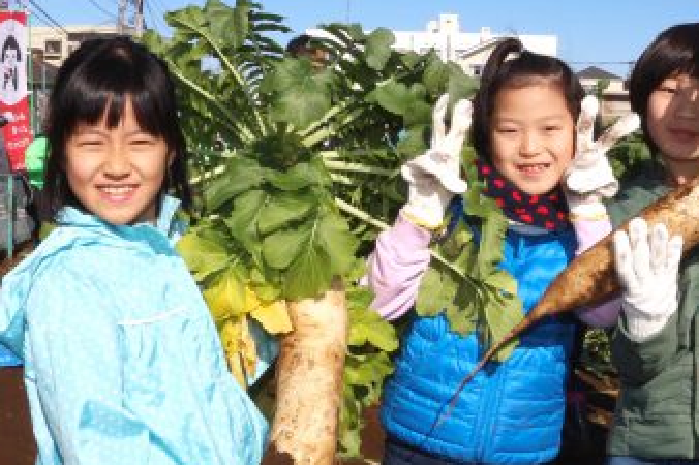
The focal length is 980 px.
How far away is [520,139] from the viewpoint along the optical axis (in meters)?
2.45

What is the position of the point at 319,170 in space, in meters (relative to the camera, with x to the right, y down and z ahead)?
(-0.07, -0.15, 2.42)

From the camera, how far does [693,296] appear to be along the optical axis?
234 centimetres

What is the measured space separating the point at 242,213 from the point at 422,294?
49 cm

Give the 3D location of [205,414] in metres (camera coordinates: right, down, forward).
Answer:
(-0.28, 0.36, 1.98)

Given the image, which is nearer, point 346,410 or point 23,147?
point 346,410

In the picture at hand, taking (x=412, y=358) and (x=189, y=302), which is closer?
(x=189, y=302)

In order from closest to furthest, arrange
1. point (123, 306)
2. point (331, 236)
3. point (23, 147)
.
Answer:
point (123, 306)
point (331, 236)
point (23, 147)

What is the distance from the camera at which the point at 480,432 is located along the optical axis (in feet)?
8.04

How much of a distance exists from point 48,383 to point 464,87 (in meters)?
1.30

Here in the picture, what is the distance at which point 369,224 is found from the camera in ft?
9.19

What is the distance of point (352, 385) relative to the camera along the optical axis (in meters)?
2.64

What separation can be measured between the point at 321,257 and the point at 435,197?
33 cm

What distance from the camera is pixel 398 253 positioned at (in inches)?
97.3

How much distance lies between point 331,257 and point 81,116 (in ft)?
2.15

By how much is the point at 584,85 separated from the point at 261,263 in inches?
41.7

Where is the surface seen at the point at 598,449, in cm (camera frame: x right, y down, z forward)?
(157, 137, 602)

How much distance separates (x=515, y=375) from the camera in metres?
2.49

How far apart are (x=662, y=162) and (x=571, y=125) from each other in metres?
0.33

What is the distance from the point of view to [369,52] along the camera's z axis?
2.65 metres

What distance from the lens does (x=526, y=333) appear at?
253cm

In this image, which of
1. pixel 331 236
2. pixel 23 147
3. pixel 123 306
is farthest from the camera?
pixel 23 147

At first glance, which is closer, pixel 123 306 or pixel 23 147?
pixel 123 306
